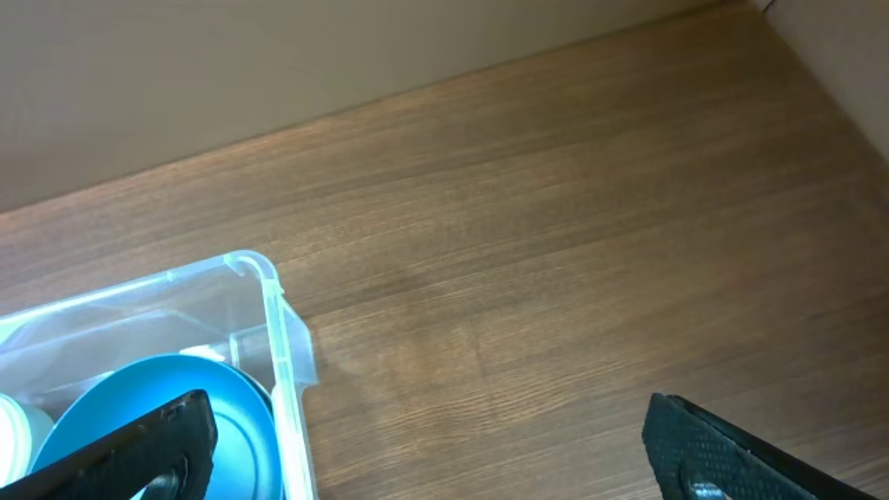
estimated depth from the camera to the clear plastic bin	380mm
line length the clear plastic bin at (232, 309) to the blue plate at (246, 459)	124mm
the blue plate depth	370mm
